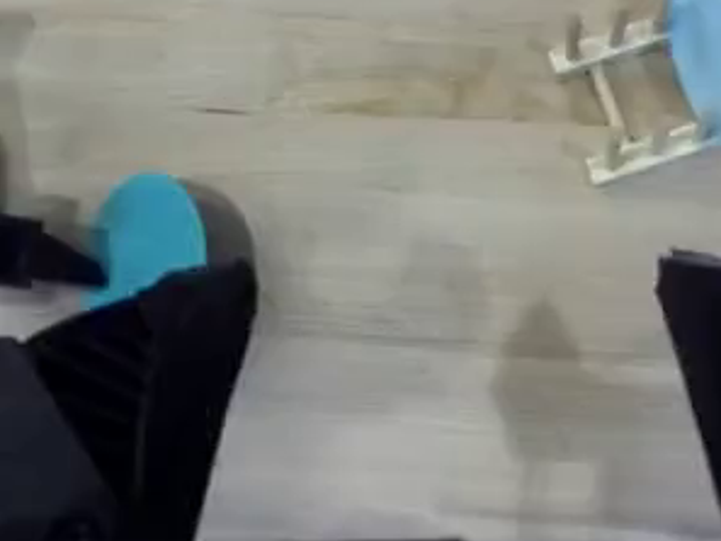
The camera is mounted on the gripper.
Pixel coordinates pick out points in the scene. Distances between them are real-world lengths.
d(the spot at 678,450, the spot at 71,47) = 450 millimeters.
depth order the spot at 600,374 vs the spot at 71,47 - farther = The spot at 71,47.
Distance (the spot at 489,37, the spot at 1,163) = 323 millimeters.
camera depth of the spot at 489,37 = 524 millimeters.
